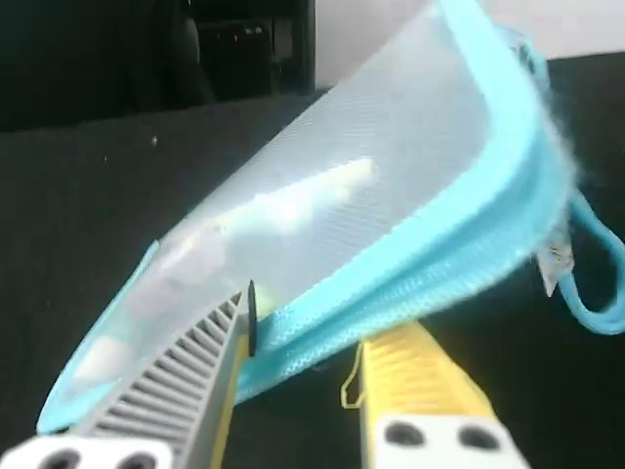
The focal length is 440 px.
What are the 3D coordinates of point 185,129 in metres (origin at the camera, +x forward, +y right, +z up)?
(0.409, -0.107, 0.091)

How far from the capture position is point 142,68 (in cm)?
60.4

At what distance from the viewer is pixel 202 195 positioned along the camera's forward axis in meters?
0.34

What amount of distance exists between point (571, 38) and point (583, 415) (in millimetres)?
650

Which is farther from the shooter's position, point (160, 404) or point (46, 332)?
point (46, 332)

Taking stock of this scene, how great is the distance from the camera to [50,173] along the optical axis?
368 mm

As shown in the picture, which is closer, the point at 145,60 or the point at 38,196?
the point at 38,196

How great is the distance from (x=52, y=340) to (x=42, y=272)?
0.06m

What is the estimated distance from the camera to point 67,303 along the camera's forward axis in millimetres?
267

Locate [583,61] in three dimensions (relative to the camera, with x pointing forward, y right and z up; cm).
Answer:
(45.2, 28.7, 17.0)

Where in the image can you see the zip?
[410,283]

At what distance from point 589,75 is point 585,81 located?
0.01 metres

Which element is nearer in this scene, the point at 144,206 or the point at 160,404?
the point at 160,404

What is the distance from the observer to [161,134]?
0.41 metres

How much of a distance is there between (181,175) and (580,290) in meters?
0.29

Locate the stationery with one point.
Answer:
[312,191]

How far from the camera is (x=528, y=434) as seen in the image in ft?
0.67

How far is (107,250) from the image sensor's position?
0.30 metres

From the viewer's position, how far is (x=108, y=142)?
399mm
